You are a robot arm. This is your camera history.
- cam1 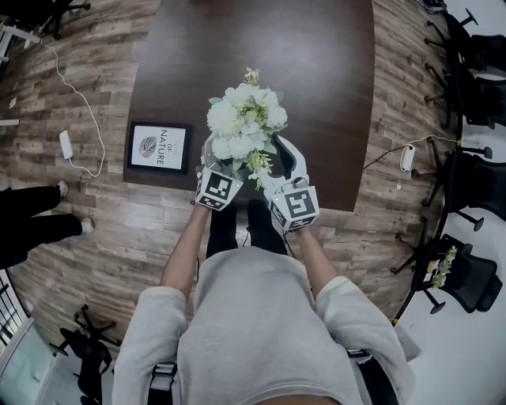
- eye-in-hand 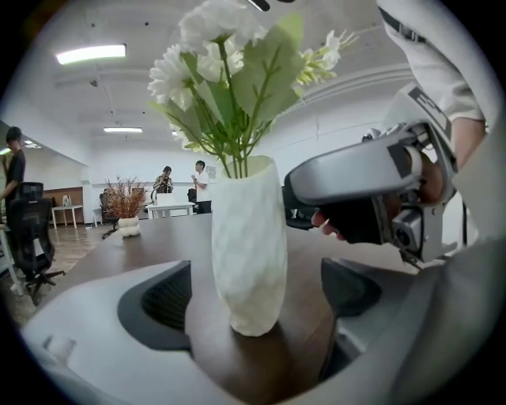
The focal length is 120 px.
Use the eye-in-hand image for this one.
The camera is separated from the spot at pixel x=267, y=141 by 3205 millimeters.
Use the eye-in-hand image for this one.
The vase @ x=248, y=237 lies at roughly 83 millimeters from the camera.
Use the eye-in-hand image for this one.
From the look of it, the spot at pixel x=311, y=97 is 1704 millimeters from the camera.
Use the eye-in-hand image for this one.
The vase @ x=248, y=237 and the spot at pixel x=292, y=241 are 352 millimeters apart.
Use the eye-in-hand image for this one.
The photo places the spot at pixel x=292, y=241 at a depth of 389 millimeters.
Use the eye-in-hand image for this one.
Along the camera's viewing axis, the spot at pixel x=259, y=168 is 104 millimeters out.
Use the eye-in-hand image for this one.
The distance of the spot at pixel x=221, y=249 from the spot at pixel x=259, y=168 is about 76 millimeters.
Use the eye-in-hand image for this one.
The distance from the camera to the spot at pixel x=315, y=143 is 2182 millimeters.
